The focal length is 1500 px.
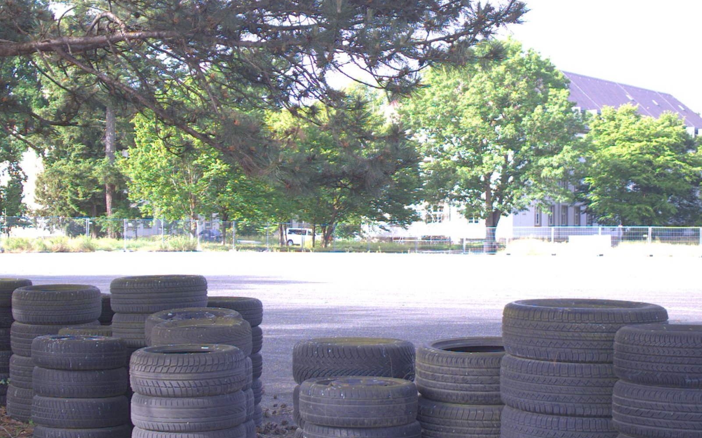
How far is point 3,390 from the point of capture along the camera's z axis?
11.2 meters

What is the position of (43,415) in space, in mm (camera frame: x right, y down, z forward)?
(-1909, 1210, 9283)

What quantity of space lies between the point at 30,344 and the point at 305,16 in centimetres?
310

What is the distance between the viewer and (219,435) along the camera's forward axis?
309 inches

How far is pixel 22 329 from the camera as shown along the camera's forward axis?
11022 mm

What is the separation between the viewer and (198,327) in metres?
9.02

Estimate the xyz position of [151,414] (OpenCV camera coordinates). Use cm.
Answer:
(-106, 103, 794)

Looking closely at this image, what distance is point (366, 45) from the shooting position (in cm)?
995

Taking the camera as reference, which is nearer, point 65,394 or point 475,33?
point 65,394

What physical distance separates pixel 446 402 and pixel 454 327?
14.2 metres

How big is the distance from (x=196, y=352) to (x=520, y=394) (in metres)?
2.47

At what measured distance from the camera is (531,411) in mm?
6626

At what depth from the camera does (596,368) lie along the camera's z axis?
6.42 m

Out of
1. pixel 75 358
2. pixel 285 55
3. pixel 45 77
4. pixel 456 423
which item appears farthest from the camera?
pixel 45 77

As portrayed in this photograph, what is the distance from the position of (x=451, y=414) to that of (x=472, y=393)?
174 mm

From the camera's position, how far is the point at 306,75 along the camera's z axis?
975cm

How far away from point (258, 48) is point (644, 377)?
4.69 meters

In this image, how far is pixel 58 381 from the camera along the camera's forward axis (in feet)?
30.5

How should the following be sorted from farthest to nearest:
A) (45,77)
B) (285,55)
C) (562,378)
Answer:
1. (45,77)
2. (285,55)
3. (562,378)

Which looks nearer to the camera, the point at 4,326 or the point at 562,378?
the point at 562,378

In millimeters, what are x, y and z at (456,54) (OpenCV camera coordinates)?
(718, -1113, 10270)

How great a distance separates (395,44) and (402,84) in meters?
0.60

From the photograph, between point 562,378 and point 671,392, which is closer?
point 671,392
